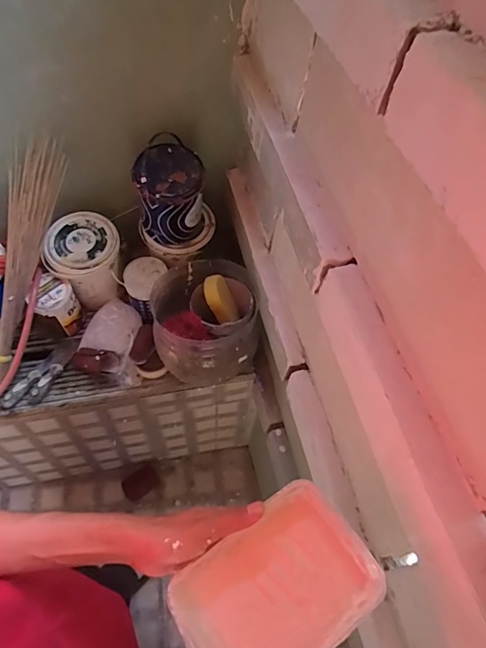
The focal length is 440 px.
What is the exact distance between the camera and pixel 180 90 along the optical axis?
3.033 feet

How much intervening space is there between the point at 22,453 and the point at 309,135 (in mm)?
1071

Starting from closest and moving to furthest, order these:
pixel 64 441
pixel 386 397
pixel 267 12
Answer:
pixel 386 397 < pixel 267 12 < pixel 64 441

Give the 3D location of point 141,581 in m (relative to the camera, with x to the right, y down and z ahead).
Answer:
(-0.300, 0.758, 1.282)

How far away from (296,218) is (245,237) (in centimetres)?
37.6

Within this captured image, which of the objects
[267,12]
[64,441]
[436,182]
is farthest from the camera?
[64,441]

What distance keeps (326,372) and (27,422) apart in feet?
2.352

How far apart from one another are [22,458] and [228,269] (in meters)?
0.784

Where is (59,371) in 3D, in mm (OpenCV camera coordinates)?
(-448, 116, 1041)

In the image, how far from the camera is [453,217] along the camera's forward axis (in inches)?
13.49

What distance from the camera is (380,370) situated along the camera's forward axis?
1.690ft

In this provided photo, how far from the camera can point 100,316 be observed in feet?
3.377

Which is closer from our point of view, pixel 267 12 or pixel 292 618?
pixel 292 618

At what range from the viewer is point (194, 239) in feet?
3.443

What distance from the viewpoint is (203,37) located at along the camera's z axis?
0.829m

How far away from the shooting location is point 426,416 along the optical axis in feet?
1.571

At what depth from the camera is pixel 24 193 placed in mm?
880

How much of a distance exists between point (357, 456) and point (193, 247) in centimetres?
59.9

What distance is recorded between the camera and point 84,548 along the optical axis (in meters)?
0.381

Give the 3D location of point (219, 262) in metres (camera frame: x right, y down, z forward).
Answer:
(-0.056, -0.142, 1.010)

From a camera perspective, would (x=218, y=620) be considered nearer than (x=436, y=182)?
No

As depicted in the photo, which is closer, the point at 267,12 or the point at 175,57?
the point at 267,12

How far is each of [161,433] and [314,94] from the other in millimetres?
960
